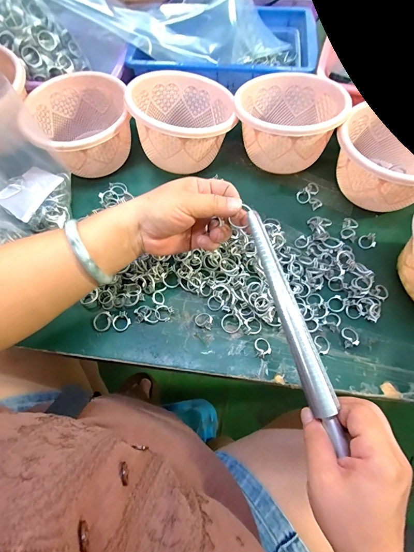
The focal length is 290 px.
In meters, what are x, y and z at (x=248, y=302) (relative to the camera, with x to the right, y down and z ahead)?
(0.048, 0.030, 0.339)

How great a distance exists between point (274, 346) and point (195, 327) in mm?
91

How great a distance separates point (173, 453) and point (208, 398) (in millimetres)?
756

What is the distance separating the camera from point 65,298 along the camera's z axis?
10.70 inches

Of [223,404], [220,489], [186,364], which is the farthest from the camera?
[223,404]

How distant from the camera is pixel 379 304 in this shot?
341mm

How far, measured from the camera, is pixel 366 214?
0.413 meters

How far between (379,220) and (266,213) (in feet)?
0.508

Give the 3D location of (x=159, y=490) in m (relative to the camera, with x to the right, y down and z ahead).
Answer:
(-0.031, 0.138, 0.190)

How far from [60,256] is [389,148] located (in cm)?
46.7

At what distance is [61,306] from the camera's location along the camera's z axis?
0.279 metres

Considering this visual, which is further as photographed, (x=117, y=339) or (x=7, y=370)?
(x=7, y=370)

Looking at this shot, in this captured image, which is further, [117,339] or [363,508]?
[117,339]

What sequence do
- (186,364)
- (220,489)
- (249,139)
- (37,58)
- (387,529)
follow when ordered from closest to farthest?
1. (387,529)
2. (220,489)
3. (186,364)
4. (249,139)
5. (37,58)

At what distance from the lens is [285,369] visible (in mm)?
315

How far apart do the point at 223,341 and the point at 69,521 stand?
0.218 metres

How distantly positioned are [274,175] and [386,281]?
0.716 ft

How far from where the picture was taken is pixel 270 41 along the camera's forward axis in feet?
1.755

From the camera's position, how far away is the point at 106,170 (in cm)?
45.0

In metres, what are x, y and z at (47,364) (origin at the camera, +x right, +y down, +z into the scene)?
(-0.243, 0.135, 0.447)

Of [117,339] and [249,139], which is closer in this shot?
[117,339]

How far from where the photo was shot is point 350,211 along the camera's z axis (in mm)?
414

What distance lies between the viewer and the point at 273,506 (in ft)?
1.193
